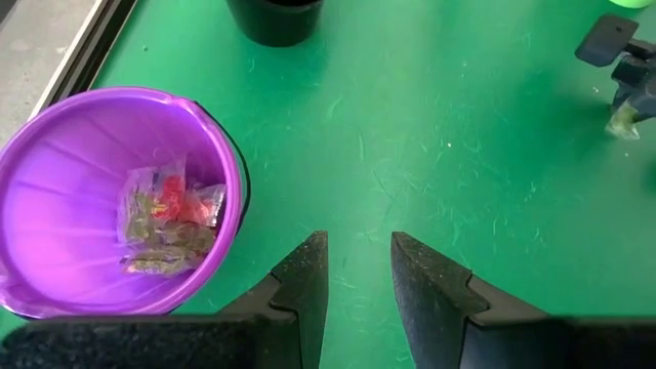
1. Which is nearer to bumping into the bottom border of the picture: the black cup at [277, 22] or the purple cup at [117, 129]? Answer in JSON.
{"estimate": "the purple cup"}
2. Does a push to the left in the image carry the purple cup at [117, 129] away from or toward the black cup at [277, 22]? Answer in JSON.
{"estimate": "away from"}
3. To make the black cup at [277, 22]'s bounding box enclose the purple cup at [117, 129] as well, do you extend it on the left or right side? Answer in JSON.
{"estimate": "left"}
4. Reading the image line by line, starting at the top like a page of text, which of the black cup at [277, 22] or the purple cup at [117, 129] comes earlier? Answer in JSON.
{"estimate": "the black cup"}
